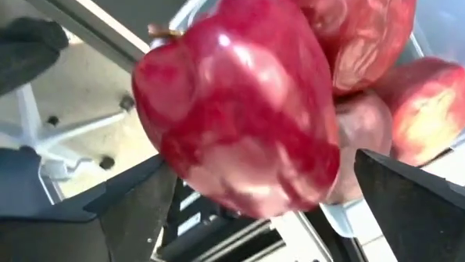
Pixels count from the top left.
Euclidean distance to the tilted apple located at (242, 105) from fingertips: 4.3 cm.
